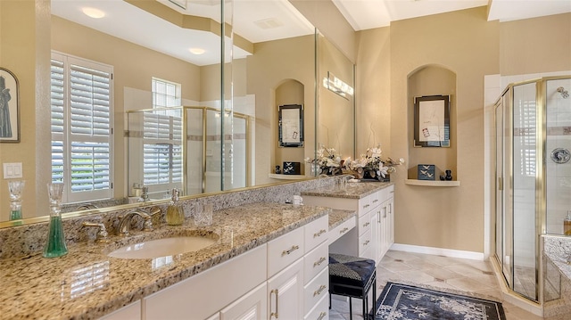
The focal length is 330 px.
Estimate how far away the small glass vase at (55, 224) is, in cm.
105.2
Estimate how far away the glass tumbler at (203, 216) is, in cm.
156.3
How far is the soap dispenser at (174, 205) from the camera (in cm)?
153.3
